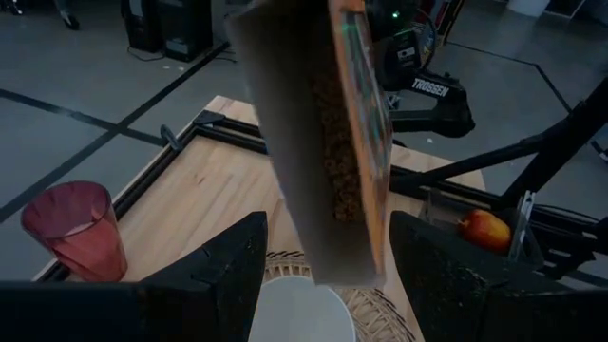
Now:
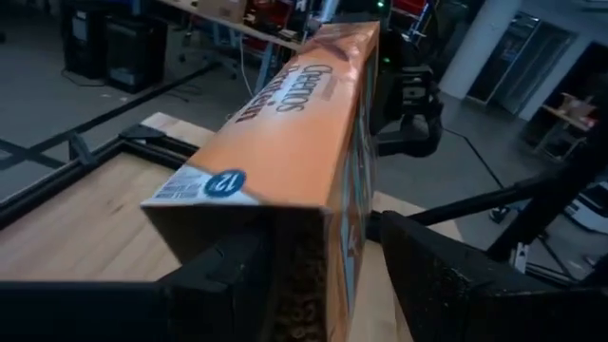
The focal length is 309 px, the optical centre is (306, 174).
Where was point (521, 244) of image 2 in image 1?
[528, 192]
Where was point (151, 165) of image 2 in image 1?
[218, 144]
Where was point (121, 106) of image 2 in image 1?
[180, 76]
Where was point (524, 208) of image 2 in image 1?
[532, 161]
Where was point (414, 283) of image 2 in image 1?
on the gripper
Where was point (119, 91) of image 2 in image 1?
[176, 61]
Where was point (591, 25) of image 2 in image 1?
out of view
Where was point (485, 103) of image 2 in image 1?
[570, 17]
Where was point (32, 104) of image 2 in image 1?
[112, 83]
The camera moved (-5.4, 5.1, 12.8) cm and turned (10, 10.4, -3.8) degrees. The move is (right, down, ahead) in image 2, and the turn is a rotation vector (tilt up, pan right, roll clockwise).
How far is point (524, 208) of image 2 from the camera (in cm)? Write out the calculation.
Match in image 1: (532, 161)
Lens distortion: small
With the camera's turn undone = (532, 161) rotated by (-10, -10.4, 3.8) degrees = (456, 226)
Disparity in x = 456 - 524 = -68 px
Pixels from centre = 456 - 306 = 150 px
Depth = (focal length · move right - pixels from centre · move ahead) / disparity = (309 · (-5.4) - 150 · 12.8) / (-68) = (-1668.6 - 1920) / (-68) = -3588.6 / (-68) = 52.8 cm
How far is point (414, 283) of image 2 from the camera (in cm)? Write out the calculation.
Match in image 1: it moves with the camera, so can't triangulate
Estimated depth ≈ 8.2 cm
